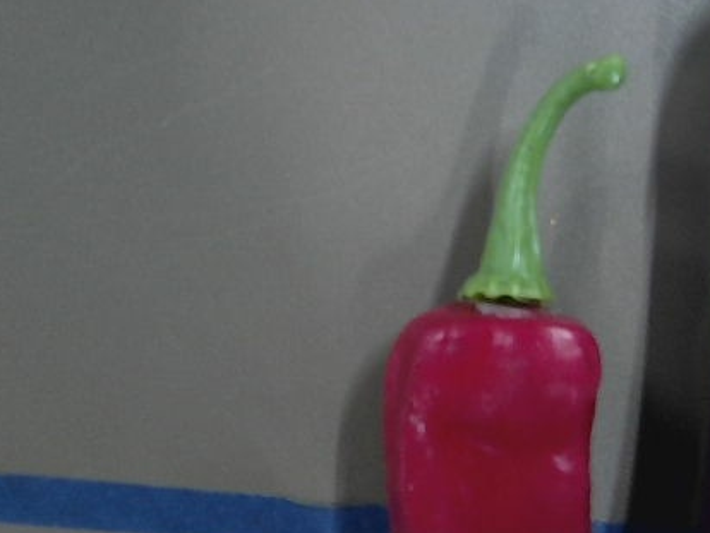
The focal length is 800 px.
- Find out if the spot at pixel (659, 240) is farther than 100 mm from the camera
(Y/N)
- Y
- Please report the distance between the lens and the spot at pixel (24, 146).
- 17.2 cm, roughly.
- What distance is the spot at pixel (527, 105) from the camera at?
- Estimated at 17.1 cm.
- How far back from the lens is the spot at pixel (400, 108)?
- The spot at pixel (400, 108) sits about 17.2 cm away.
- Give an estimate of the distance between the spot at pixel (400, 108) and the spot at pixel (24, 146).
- I get 7.9 cm.
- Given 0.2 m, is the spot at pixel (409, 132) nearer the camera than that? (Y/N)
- Y
